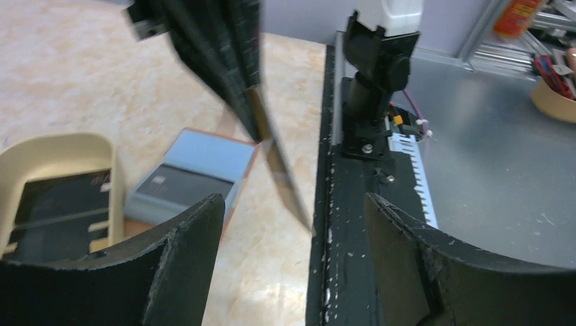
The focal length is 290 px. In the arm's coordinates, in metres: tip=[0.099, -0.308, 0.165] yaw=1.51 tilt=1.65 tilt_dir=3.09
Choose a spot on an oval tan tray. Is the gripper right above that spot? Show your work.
Oval tan tray: at (51, 156)
Going straight down, the gripper lands at: (274, 308)
Offset right in the picture ≈ -0.246 m
Offset up in the picture ≈ 0.128 m
Picture right, in the arm's axes = (cos(yaw), sin(yaw)) = (cos(1.51), sin(1.51)) = (0.061, 0.998)
Picture up, in the arm's axes = (-sin(yaw), cos(yaw)) = (-0.998, 0.061)
Move = offset right * picture right + offset up * picture up = -0.246 * (0.061, 0.998) + 0.128 * (-0.998, 0.061) = (-0.143, -0.238) m
Goal = tip + move = (0.099, -0.308) + (-0.143, -0.238) = (-0.044, -0.546) m
Length of the move = sqrt((-0.143)^2 + (-0.238)^2) = 0.278 m
Lined up (within 0.02 m)? 0.278 >= 0.02, so no
